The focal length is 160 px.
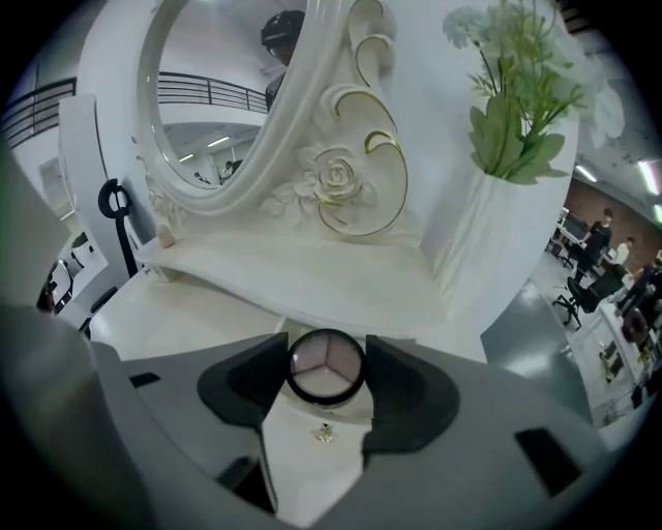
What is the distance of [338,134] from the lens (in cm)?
14.5

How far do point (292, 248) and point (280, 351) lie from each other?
0.552 feet

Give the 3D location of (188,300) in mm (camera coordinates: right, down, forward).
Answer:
(-284, 75, 247)

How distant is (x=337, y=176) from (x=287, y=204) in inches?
3.47

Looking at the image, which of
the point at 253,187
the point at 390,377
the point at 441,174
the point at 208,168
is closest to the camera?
the point at 390,377

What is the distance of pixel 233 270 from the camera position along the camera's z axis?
0.201 metres

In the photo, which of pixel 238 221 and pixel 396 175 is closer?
pixel 396 175

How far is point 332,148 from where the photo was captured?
0.510 ft

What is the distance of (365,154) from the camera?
0.152m

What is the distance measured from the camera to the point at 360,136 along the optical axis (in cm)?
14.1

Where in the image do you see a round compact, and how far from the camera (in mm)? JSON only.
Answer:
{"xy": [326, 365], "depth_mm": 77}

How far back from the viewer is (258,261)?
214 millimetres

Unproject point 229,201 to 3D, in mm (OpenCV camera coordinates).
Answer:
(-167, -103, 224)

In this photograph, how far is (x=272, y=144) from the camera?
15.8 cm

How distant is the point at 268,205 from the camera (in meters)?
0.226

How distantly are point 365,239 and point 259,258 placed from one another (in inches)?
6.20

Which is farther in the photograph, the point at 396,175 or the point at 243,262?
the point at 243,262

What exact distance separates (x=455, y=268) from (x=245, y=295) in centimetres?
26.5

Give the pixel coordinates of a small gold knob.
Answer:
[323, 432]
